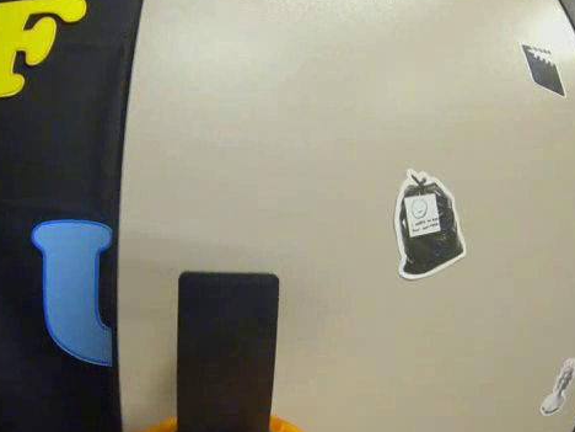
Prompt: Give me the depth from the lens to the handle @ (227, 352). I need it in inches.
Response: 4.5 in

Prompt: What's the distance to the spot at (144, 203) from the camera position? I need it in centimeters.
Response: 15.1 cm

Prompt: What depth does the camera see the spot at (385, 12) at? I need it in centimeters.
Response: 19.7 cm

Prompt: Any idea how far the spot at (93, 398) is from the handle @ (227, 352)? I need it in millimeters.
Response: 617 mm

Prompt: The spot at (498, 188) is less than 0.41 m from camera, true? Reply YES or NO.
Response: YES

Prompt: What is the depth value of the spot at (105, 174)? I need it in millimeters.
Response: 618 mm

